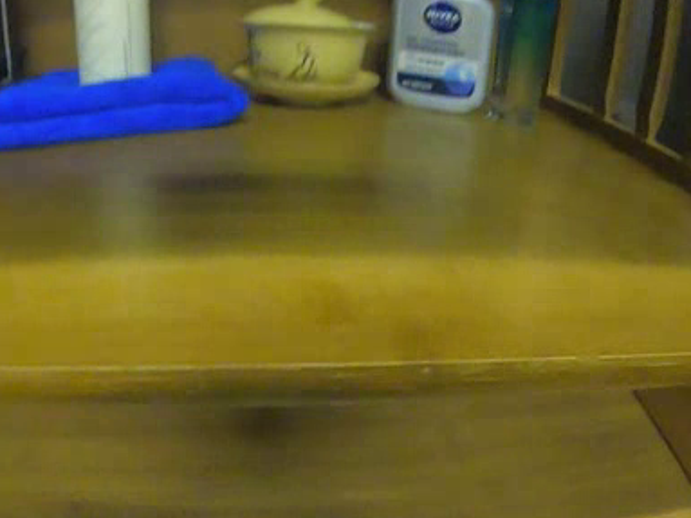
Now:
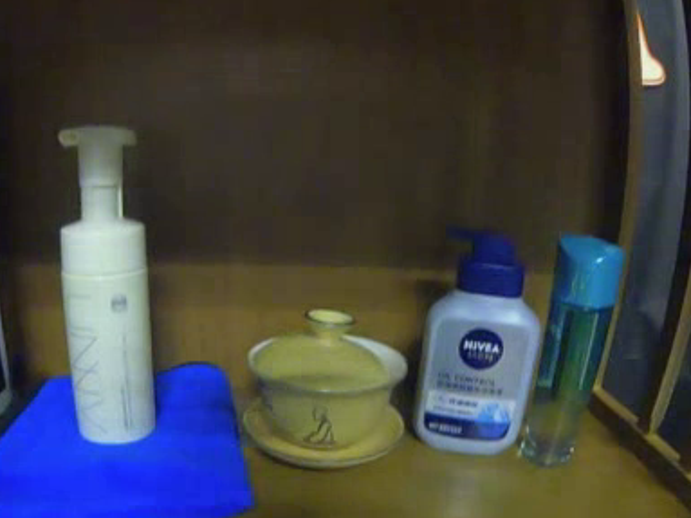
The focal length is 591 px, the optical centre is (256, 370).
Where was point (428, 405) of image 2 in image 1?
[399, 64]
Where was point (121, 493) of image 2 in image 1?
[128, 104]
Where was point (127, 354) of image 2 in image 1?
[130, 14]
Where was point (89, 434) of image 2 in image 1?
[91, 80]
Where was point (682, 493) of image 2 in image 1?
[640, 155]
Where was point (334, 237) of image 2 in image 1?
out of view
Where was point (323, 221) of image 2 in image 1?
out of view
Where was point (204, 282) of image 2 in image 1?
out of view
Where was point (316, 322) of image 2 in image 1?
out of view
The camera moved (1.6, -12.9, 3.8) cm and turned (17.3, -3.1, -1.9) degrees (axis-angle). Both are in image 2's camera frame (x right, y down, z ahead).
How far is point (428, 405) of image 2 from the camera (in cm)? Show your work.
Same point in image 1: (399, 64)
Lens distortion: too large to triangulate
Depth by eye ≈ 31.6 cm
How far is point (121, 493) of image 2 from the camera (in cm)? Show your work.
Same point in image 1: (128, 104)
Lens distortion: too large to triangulate
Depth by eye ≈ 25.5 cm
